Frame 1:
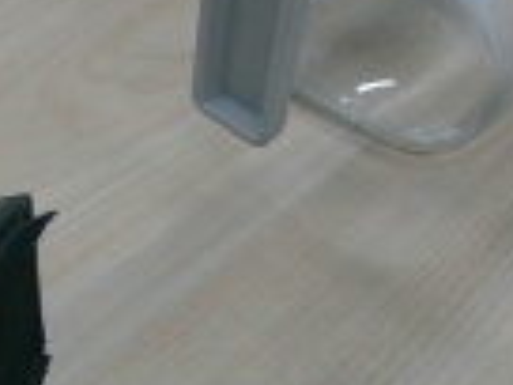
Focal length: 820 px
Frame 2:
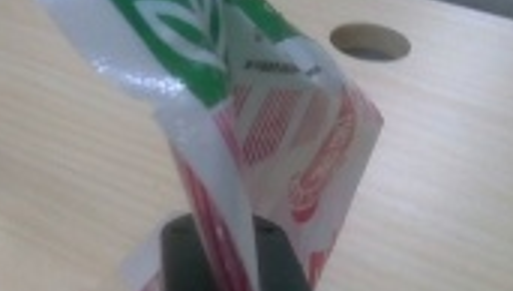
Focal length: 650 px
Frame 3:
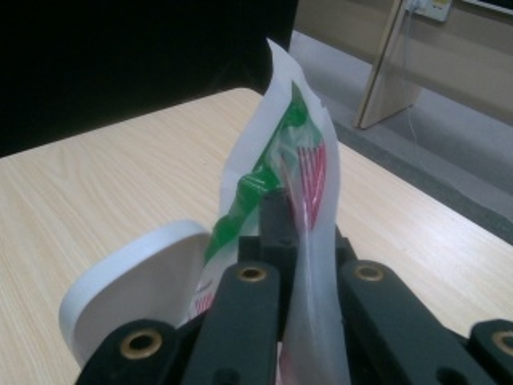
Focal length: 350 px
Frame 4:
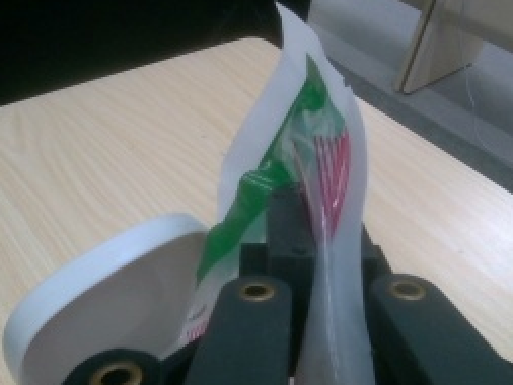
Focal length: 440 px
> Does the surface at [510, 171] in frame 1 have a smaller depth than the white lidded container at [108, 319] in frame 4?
No
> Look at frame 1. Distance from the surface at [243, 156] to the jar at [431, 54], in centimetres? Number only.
6.9
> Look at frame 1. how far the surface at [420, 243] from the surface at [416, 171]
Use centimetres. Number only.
2.3
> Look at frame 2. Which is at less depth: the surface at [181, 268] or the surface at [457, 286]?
surface at [181, 268]
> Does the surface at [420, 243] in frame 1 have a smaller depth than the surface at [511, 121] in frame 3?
Yes
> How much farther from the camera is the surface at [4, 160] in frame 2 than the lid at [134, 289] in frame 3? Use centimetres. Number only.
16.9
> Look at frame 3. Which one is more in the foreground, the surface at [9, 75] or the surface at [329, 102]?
surface at [9, 75]
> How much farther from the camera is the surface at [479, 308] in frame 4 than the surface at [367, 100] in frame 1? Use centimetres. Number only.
12.1
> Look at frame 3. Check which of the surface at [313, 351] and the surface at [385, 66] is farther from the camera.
surface at [385, 66]
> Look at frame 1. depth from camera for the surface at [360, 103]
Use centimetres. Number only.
21.9
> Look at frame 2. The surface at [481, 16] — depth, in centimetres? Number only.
47.9
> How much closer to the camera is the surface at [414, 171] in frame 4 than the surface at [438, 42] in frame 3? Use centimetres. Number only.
95.1
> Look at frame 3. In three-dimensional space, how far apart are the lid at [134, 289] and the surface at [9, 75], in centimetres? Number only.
72.4
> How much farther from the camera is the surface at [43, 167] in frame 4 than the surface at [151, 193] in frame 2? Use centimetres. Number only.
10.0
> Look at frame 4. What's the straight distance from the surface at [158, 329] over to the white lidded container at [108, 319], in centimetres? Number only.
3.0
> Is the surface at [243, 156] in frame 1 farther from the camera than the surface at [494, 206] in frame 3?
No
